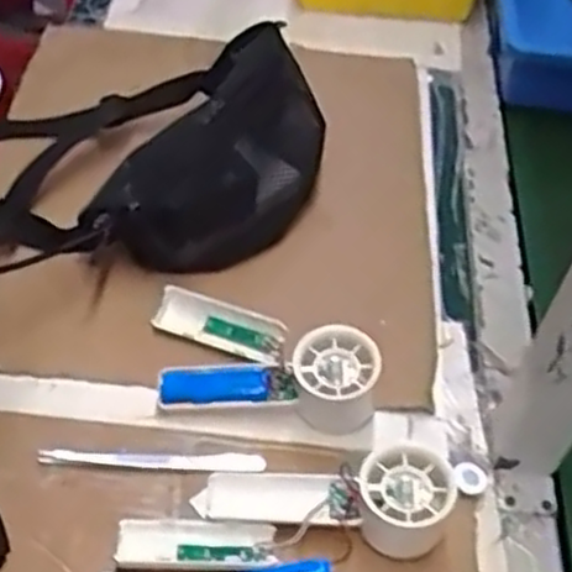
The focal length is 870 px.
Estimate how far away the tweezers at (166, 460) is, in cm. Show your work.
Edge pixels: (36, 459), (266, 463)
Physical size across the view ≈ 15.2 cm
Size in the image = √((266 − 36)² + (463 − 459)²) = 230 px
Distance = focal length × physical size ÷ size in the image = 870 × 15.2 ÷ 230 = 57.5 cm
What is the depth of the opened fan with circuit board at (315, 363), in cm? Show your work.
Edge pixels: (152, 325), (380, 377)
Physical size across the view ≈ 16.5 cm
Size in the image = √((380 − 152)² + (377 − 325)²) = 234 px
Distance = focal length × physical size ÷ size in the image = 870 × 16.5 ÷ 234 = 61.3 cm
